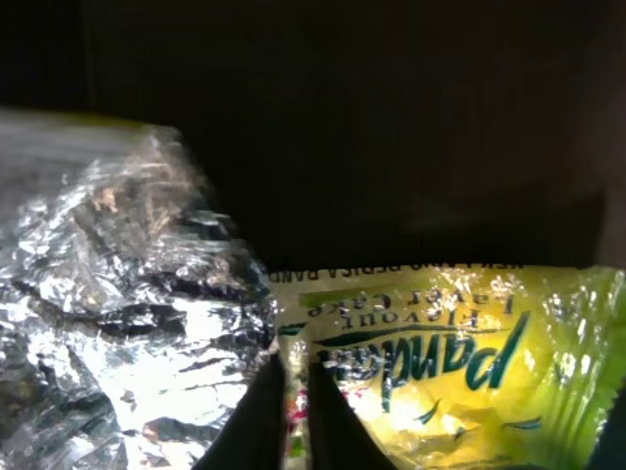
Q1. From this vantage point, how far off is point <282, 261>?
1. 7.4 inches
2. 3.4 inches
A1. 2.

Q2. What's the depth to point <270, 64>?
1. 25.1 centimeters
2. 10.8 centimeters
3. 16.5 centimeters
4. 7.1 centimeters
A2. 4.

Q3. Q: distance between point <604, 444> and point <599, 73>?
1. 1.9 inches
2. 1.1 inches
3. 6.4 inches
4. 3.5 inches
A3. 4.

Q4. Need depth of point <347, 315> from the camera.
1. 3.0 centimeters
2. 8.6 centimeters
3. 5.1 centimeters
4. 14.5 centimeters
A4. 2.

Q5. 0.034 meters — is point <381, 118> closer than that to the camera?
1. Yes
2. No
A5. 2.

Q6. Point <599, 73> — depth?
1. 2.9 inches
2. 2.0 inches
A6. 1.

